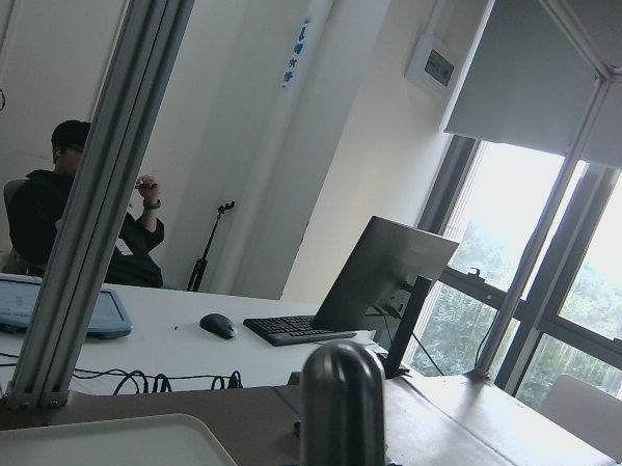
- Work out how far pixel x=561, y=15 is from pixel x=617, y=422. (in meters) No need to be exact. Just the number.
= 1.8
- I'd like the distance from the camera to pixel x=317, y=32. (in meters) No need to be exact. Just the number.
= 2.7
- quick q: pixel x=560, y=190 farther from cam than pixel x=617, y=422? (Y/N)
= N
